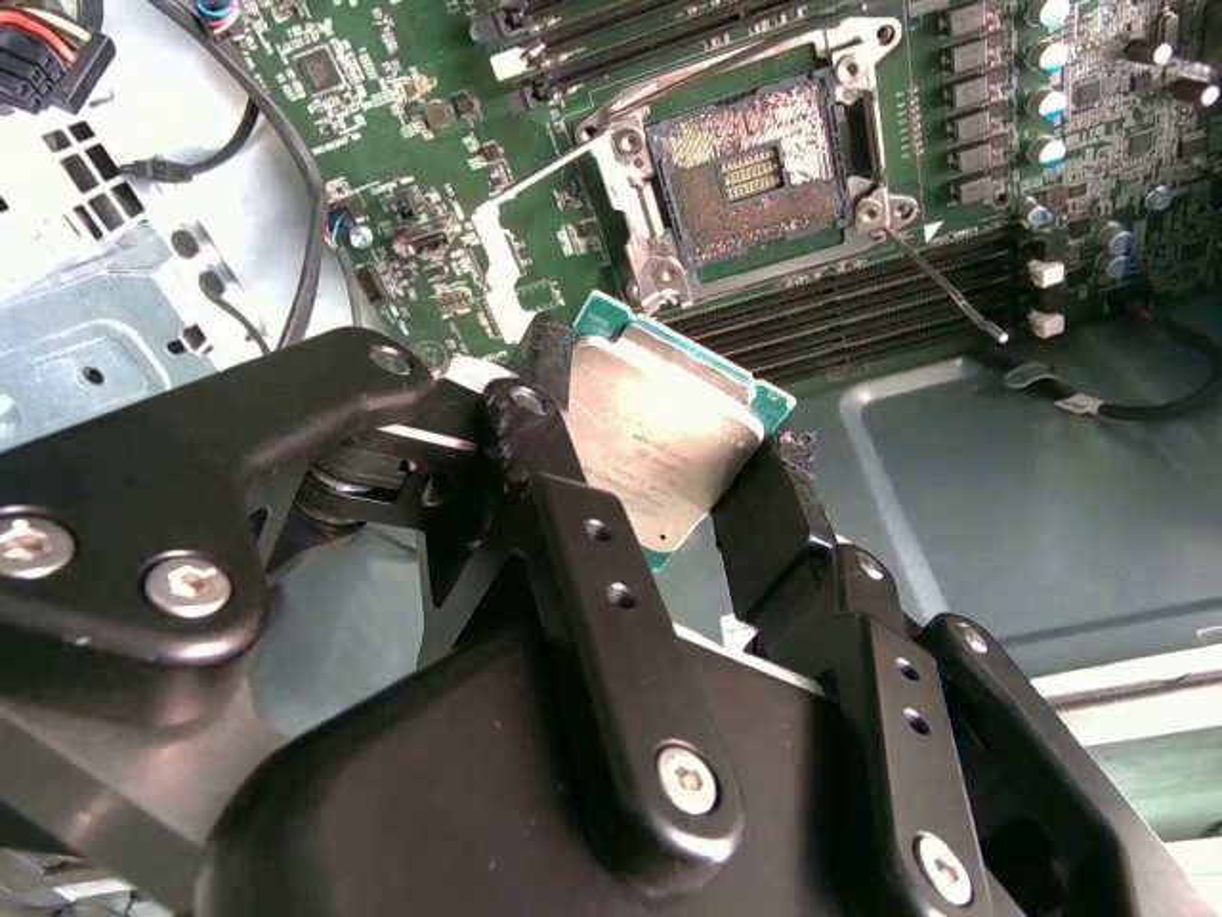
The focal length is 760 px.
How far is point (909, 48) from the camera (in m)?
0.227
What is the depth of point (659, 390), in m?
0.144
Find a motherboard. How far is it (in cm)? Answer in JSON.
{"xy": [384, 115], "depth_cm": 24.2}
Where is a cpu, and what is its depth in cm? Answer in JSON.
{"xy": [659, 449], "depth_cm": 14.7}
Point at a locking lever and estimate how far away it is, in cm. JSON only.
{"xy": [949, 285], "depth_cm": 26.9}
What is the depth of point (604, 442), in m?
0.145
